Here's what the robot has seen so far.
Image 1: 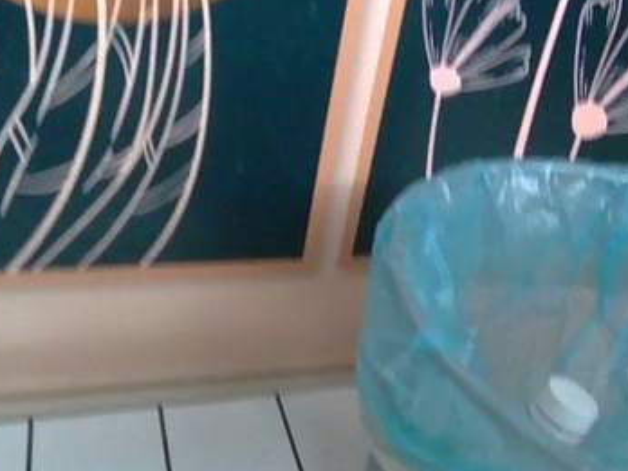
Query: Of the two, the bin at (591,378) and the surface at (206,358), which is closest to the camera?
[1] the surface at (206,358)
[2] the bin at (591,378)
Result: [2] the bin at (591,378)
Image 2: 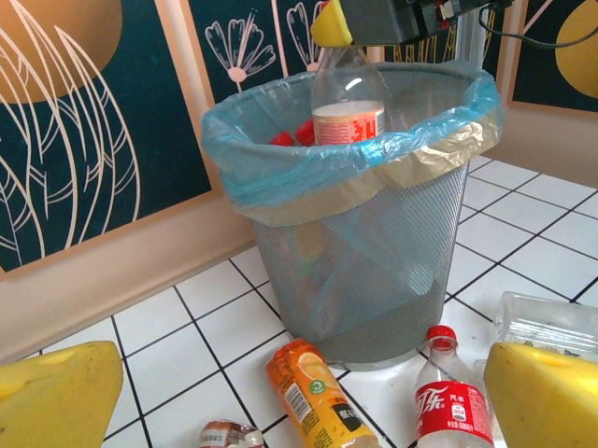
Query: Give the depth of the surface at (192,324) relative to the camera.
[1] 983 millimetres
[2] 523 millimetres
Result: [2] 523 millimetres
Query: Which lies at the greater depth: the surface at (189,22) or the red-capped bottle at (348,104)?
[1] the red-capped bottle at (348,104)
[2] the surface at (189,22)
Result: [2] the surface at (189,22)
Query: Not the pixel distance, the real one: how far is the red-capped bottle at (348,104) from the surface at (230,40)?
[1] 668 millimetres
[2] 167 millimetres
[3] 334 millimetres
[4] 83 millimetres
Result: [3] 334 millimetres
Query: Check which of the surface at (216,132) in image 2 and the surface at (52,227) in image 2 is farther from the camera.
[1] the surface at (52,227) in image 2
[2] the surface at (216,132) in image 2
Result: [1] the surface at (52,227) in image 2
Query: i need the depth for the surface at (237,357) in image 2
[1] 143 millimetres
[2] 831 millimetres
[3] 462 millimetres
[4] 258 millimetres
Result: [3] 462 millimetres
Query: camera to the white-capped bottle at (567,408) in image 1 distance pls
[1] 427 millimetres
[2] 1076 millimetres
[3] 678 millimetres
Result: [1] 427 millimetres
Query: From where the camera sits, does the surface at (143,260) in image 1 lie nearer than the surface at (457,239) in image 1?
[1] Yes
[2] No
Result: [2] No
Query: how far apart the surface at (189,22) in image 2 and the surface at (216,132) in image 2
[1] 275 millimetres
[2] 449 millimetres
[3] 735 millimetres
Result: [1] 275 millimetres
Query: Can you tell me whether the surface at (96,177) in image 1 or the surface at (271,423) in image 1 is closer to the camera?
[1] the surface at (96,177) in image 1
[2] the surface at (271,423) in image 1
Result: [1] the surface at (96,177) in image 1
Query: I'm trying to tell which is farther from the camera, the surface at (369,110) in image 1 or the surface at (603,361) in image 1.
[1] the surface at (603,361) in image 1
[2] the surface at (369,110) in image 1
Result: [2] the surface at (369,110) in image 1
